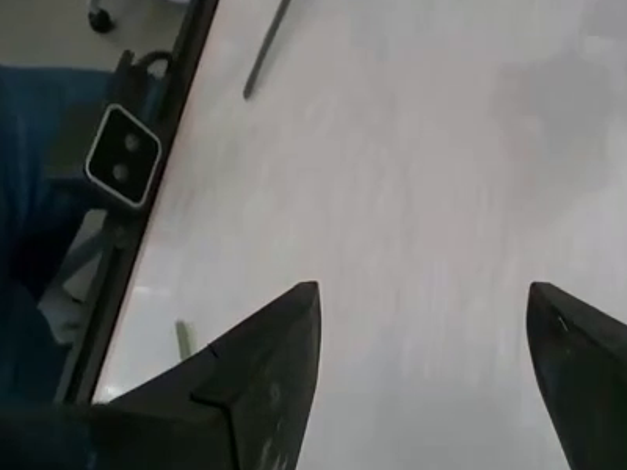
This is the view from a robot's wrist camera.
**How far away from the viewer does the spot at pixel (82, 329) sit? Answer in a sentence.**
In camera coordinates, the spot at pixel (82, 329) has a depth of 27.7cm.

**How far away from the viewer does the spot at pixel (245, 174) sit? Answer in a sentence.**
In camera coordinates, the spot at pixel (245, 174) has a depth of 28.7cm.

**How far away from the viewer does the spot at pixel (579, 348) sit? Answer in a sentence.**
In camera coordinates, the spot at pixel (579, 348) has a depth of 7.8cm.

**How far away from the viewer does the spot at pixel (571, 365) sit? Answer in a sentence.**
In camera coordinates, the spot at pixel (571, 365) has a depth of 8.0cm.

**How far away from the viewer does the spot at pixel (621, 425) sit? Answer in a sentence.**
In camera coordinates, the spot at pixel (621, 425) has a depth of 6.7cm.

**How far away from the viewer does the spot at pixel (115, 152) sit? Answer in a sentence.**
In camera coordinates, the spot at pixel (115, 152) has a depth of 26.3cm.

